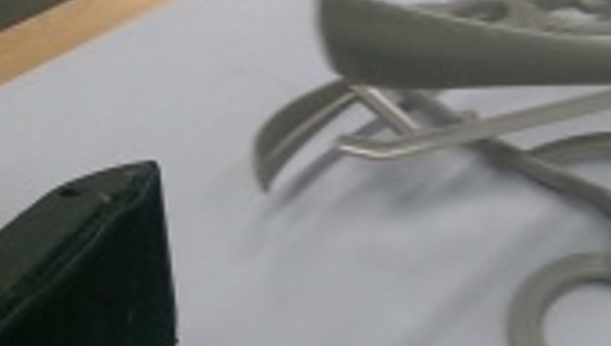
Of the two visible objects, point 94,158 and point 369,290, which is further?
point 94,158

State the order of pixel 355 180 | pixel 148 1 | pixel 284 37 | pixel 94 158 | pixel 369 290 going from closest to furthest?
pixel 369 290
pixel 355 180
pixel 94 158
pixel 284 37
pixel 148 1

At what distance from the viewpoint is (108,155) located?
40.4cm

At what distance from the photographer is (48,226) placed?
0.268 ft

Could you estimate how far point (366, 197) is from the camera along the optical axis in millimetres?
350

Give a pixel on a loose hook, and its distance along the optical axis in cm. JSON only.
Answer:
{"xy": [537, 340], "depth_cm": 27.6}

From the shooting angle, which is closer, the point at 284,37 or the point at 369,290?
the point at 369,290

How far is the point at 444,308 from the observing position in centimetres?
29.8

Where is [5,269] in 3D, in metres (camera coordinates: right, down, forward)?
(-0.026, 0.008, 0.074)

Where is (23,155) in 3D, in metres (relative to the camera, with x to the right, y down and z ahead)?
(-0.139, -0.009, 0.417)

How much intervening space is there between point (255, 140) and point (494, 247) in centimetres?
12.6

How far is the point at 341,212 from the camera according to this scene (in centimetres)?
34.7

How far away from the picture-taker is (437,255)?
31.8 centimetres

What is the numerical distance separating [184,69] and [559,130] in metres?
0.210

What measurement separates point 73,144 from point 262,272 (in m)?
0.142

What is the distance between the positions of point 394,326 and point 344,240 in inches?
1.98

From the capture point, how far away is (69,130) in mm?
426

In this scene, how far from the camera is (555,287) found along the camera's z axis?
0.954 feet
